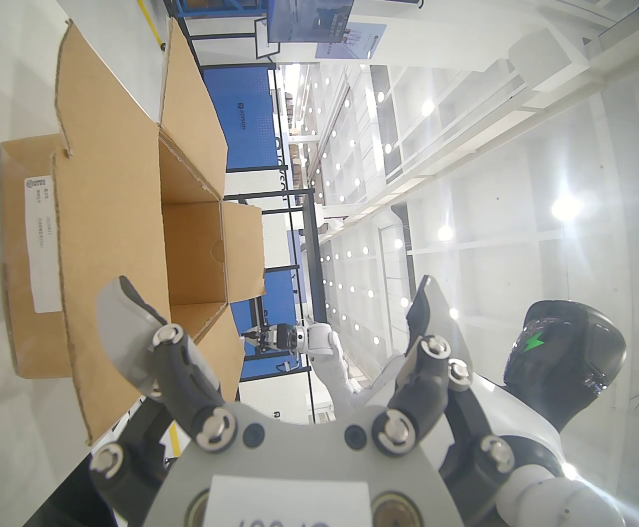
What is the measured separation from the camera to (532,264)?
3.439 metres

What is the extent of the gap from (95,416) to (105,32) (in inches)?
84.62

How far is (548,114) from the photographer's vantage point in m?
3.138

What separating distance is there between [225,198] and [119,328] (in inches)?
45.25

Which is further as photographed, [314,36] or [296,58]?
[296,58]

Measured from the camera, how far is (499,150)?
12.260ft

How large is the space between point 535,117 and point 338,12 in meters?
3.405

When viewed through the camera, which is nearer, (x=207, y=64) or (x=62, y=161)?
(x=62, y=161)

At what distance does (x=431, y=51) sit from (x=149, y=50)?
312.7 centimetres

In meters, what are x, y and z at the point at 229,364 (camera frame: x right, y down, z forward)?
(-0.128, 0.163, 0.401)

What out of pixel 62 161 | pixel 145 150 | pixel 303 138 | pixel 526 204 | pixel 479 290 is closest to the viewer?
pixel 62 161

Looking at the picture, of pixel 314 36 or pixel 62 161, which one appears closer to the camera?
pixel 62 161

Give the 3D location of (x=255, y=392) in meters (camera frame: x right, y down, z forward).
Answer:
(-0.695, 1.723, 3.278)

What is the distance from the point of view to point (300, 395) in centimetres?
341.0

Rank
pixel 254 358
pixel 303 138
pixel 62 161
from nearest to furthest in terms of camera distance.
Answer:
pixel 62 161 < pixel 254 358 < pixel 303 138

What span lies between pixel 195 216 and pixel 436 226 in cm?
495.3

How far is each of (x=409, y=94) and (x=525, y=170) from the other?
237.5 cm

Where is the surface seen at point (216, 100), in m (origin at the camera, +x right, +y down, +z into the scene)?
(-1.174, -2.216, 3.075)

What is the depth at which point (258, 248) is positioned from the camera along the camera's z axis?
2.059 feet

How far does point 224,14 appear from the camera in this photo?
2288 millimetres

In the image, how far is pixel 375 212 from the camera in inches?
232.33

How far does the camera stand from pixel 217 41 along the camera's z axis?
2.773 m

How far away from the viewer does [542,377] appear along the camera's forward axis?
0.434 metres
